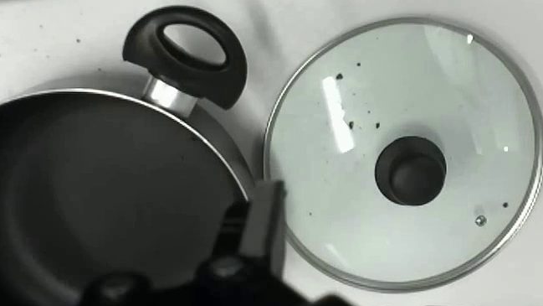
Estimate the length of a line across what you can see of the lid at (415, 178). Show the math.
True size ≈ 24.4 cm
Edges: (362, 28), (451, 279)
Size in pixels = √((451 - 362)² + (279 - 28)²) = 266 px
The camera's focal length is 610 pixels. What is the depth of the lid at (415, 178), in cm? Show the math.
Depth = focal length · true size / size in pixels = 610 · 24.4 / 266 = 56.0 cm
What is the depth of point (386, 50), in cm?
51.7
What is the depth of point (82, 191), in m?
0.539
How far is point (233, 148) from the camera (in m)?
0.487
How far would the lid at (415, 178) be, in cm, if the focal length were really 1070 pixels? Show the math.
Depth = focal length · true size / size in pixels = 1070 · 24.4 / 266 = 98.2 cm
